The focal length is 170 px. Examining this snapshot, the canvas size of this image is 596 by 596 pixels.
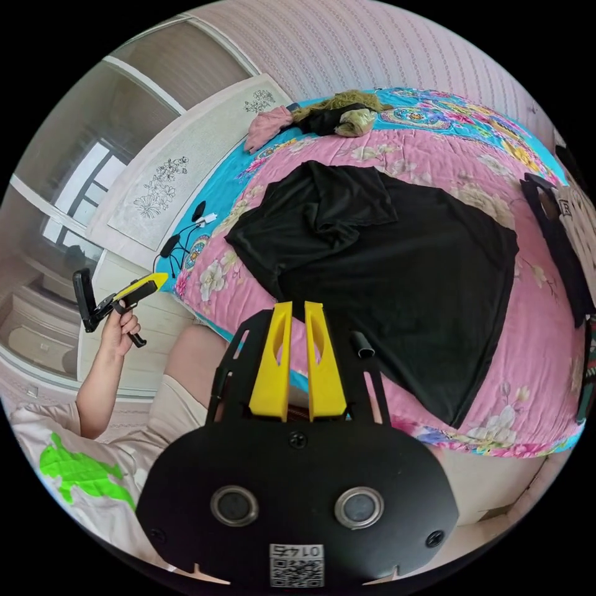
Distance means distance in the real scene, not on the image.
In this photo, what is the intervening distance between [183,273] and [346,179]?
0.770 meters

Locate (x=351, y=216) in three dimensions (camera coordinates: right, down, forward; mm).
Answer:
(134, -211, 376)

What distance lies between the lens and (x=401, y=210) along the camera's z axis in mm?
340

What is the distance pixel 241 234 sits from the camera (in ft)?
1.710

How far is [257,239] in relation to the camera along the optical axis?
1.589 ft

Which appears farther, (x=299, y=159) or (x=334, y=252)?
(x=299, y=159)

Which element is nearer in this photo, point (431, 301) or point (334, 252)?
point (431, 301)

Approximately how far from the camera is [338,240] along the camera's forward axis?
1.207ft

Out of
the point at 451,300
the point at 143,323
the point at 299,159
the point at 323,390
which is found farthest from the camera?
the point at 143,323

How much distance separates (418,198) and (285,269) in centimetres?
39.0

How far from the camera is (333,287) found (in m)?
0.356

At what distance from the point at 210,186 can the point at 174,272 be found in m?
0.673

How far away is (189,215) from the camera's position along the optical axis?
3.006 ft

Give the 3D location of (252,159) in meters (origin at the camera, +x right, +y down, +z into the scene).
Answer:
(-0.273, -0.914, 0.860)

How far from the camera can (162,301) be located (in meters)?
1.173

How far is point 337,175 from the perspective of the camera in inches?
17.14

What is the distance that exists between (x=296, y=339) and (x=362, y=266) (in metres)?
0.205

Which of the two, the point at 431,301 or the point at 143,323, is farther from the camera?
the point at 143,323

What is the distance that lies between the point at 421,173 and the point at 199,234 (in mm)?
956

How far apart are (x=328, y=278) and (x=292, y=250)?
122mm

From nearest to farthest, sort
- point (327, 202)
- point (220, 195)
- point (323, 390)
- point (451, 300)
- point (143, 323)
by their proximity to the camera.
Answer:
point (323, 390)
point (451, 300)
point (327, 202)
point (220, 195)
point (143, 323)

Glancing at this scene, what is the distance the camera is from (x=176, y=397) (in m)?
0.412

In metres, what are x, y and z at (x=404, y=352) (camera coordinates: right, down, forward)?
(0.191, 0.084, 0.266)
